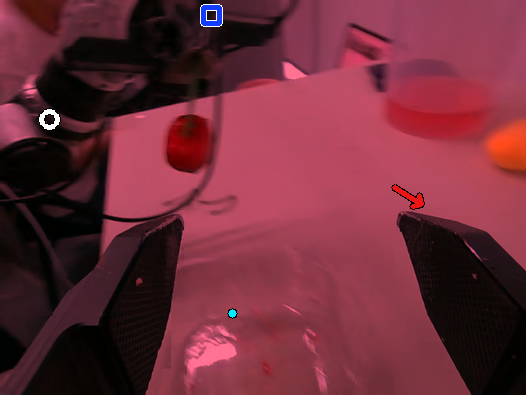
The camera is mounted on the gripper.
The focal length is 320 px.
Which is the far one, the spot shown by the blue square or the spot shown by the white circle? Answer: The spot shown by the white circle
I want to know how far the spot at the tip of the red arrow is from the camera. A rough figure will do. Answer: 39 cm
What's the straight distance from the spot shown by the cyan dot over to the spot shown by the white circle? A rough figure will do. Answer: 24 cm
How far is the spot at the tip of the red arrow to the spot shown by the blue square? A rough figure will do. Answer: 34 cm
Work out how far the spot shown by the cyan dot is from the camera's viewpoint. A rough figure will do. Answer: 31 cm
